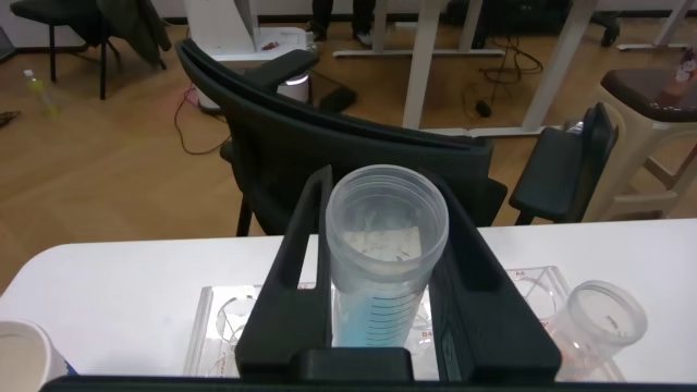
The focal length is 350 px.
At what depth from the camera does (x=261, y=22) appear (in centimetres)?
281.3

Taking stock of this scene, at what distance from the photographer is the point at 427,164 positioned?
0.31 m

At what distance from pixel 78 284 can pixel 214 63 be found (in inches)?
10.77

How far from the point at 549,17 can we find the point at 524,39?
25.8 centimetres

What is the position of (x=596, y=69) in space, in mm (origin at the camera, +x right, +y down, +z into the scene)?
(1635, -811, 2244)

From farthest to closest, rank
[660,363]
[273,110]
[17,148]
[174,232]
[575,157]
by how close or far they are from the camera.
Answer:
[17,148] → [174,232] → [575,157] → [273,110] → [660,363]

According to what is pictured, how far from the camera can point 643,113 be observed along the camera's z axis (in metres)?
1.05

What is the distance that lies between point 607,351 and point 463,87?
208.8 cm

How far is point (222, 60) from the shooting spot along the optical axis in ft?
5.22

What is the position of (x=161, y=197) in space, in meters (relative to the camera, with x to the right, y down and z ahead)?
(-0.704, 0.011, 1.364)

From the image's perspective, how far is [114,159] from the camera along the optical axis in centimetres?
152.5

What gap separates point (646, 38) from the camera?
266.1cm

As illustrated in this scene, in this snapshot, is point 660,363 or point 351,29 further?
point 351,29

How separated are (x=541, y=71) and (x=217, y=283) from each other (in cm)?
251.1

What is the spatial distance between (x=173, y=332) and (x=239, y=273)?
0.217 ft

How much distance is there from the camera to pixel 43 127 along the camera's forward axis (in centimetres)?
168.4

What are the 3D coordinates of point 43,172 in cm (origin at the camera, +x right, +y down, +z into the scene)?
(-125.6, -9.4, 146.0)

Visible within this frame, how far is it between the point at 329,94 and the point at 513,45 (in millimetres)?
1561

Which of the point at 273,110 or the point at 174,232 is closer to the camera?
the point at 273,110

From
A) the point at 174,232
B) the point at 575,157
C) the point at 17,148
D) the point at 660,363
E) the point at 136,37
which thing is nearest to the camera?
the point at 660,363

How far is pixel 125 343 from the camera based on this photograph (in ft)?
0.86

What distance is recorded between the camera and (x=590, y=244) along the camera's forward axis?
0.34 m

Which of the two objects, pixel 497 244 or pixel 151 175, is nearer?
pixel 497 244
